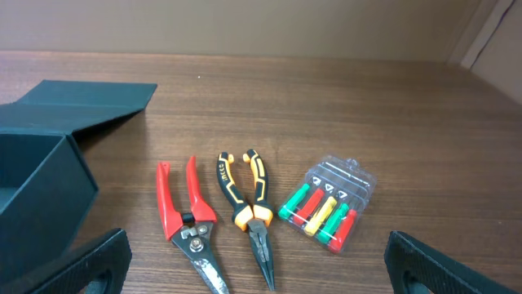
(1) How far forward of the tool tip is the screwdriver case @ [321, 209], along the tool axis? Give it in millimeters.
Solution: About 154 mm
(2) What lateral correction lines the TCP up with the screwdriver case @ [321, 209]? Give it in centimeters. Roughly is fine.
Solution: 7 cm to the right
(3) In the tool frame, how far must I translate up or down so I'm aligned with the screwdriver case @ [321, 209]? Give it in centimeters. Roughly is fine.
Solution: 10 cm down
